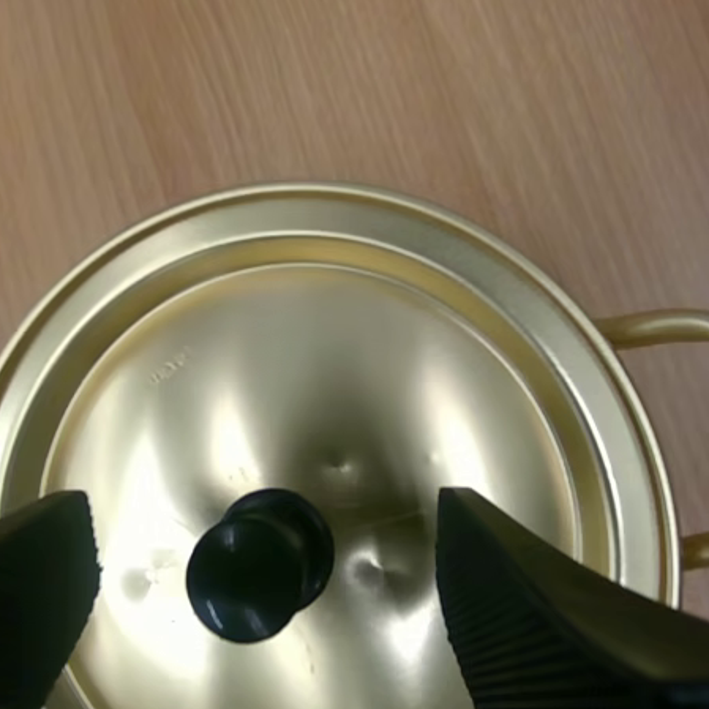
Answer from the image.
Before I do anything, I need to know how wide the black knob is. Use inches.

0.9 in.

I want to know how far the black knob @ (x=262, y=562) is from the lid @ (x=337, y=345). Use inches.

2.3 in.

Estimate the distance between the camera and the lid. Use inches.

6.0 in.

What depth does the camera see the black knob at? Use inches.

4.5 in.

